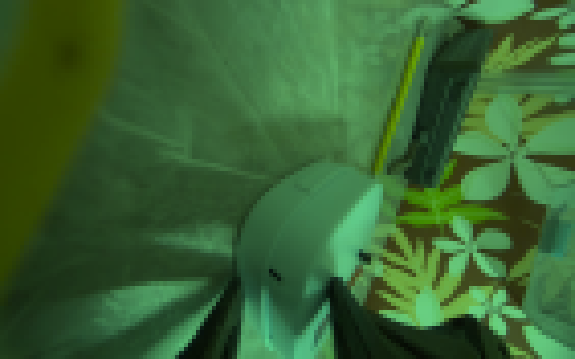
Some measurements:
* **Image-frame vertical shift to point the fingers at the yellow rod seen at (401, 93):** up
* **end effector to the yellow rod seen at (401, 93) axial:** 17.5 cm
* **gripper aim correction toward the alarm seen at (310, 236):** right by 0.9 cm, up by 3.4 cm
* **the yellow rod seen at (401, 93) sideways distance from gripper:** right by 12.7 cm
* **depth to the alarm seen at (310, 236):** 7.8 cm
